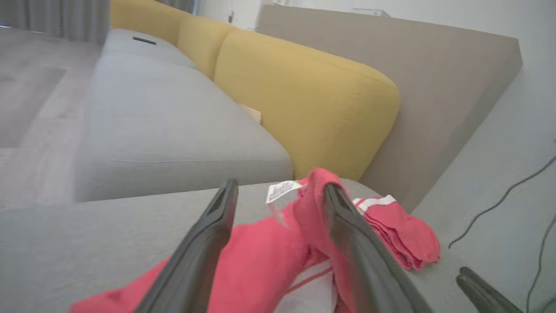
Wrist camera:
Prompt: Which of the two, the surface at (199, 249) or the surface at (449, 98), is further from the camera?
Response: the surface at (449, 98)

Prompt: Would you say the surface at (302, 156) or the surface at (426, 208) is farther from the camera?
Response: the surface at (426, 208)

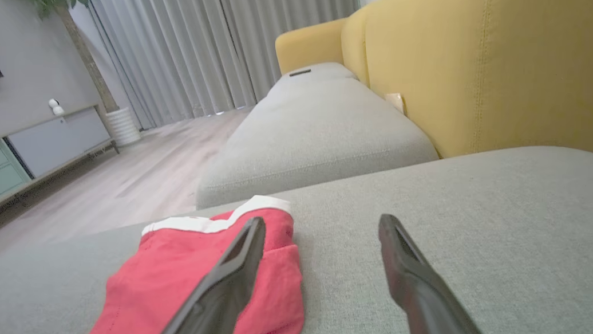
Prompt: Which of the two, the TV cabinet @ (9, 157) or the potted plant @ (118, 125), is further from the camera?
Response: the potted plant

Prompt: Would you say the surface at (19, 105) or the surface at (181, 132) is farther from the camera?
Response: the surface at (181, 132)

